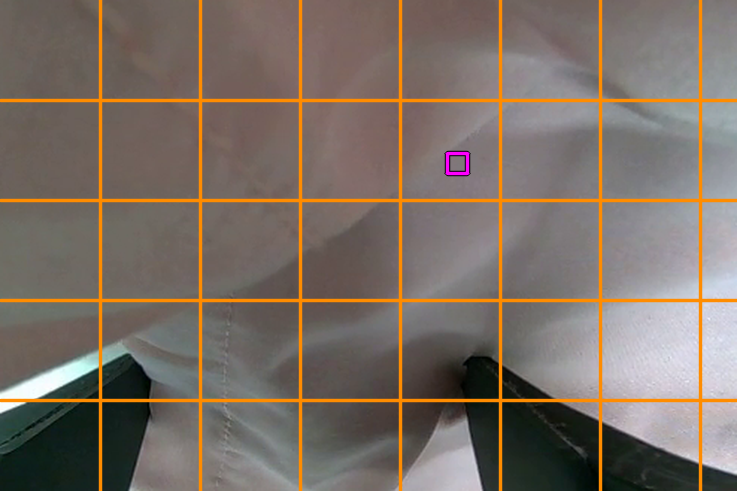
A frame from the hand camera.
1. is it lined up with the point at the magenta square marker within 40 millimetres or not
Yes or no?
No
